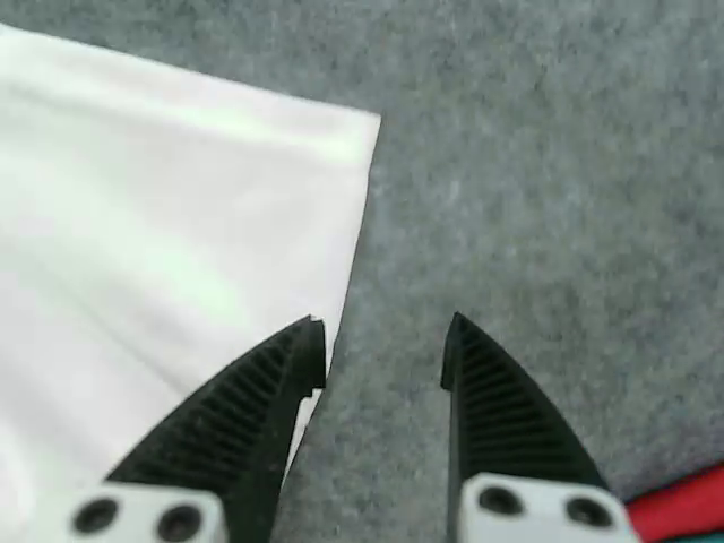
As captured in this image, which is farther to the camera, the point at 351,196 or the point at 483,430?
the point at 351,196

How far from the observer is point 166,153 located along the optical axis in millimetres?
152

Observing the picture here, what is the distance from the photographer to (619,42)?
0.478 feet

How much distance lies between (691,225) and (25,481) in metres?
0.255

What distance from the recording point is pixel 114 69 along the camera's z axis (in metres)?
0.144

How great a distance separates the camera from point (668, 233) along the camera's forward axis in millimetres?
167

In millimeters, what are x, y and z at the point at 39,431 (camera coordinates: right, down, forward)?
(-116, 60, 188)

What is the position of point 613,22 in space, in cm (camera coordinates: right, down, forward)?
(7.2, -6.8, 14.4)

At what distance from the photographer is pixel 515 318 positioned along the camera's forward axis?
177 millimetres

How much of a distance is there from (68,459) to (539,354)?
0.177 metres

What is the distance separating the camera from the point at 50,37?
0.459 feet

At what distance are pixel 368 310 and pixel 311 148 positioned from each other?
5.7cm

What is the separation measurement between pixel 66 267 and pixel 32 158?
1.36 inches

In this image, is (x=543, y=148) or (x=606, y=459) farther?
(x=606, y=459)

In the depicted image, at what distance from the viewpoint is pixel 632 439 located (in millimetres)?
197

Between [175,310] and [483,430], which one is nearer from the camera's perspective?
[483,430]

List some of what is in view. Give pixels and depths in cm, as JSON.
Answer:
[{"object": "white shirt", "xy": [148, 192], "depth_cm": 15.7}]

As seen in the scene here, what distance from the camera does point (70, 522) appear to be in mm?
71
